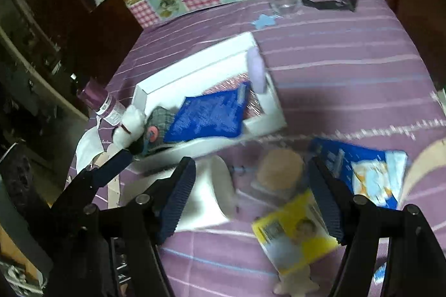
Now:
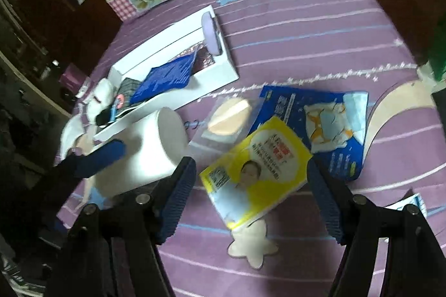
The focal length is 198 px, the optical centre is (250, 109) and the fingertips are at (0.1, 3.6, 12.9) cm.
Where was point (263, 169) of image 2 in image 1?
[318, 228]
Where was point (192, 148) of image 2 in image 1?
[241, 197]
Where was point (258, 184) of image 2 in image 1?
[311, 239]
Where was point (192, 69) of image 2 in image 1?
[241, 116]
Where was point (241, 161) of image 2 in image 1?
[296, 219]
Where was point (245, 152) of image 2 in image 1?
[301, 211]
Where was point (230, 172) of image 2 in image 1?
[285, 228]
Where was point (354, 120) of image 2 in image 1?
[393, 179]
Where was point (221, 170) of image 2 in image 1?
[275, 224]
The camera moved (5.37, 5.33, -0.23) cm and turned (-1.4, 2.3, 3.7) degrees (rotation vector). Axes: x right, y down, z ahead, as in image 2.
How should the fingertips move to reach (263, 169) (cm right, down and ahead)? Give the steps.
Match in image 1: (318, 228)
Lens distortion: too large to triangulate
Depth by eye ≈ 16.5 cm
Right of the camera ≈ 1.2 cm
Down from the camera ≈ 5.2 cm
From the fingertips = (right, down, depth) - fingertips = (1.2, 5.2, 16.5) - (0.1, 3.6, 12.9) = (1.1, 1.6, 3.6) cm
Is that point where the fingertips would close? no
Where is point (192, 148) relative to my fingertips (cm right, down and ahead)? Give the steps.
Match in image 1: (241, 197)
Lens distortion: small
With the camera's turn undone = (241, 197) rotated by (1.4, -2.3, -3.7) degrees = (239, 192)
Shift in x = 239 - 192 = 47 px
Pixels from centre = 239 - 250 = -11 px
Depth = (focal length * move right - pixels from centre * move ahead) / shift = (198 * 5.37 - (-11) * (-0.23)) / 47 = (1063.26 - 2.53) / 47 = 1060.73 / 47 = 22.6 cm
Right of the camera ≈ -6.9 cm
Down from the camera ≈ 4.6 cm
From the fingertips = (right, down, depth) - fingertips = (-6.9, 4.6, 22.6) - (0.1, 3.6, 12.9) = (-7.0, 1.0, 9.7) cm
Is that point where the fingertips would close? no
